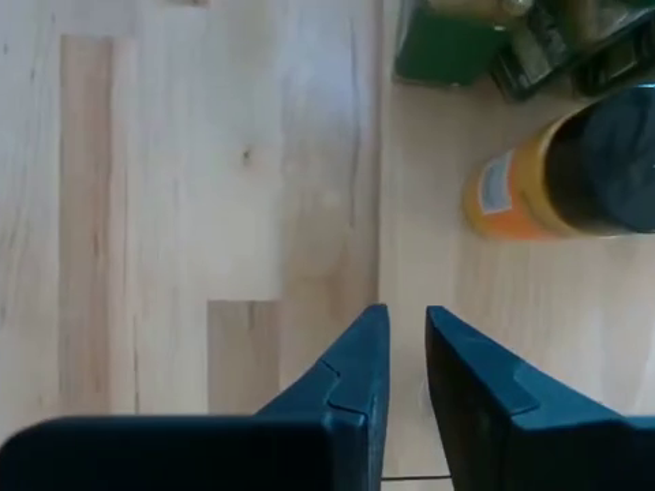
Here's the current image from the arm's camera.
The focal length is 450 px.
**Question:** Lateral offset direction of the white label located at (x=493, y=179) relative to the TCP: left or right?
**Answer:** right

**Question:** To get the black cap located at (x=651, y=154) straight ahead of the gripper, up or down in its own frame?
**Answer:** up

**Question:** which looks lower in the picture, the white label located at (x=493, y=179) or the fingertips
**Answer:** the fingertips

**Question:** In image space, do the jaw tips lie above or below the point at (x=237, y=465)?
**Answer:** above

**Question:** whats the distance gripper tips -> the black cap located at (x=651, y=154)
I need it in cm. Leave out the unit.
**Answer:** 8.9

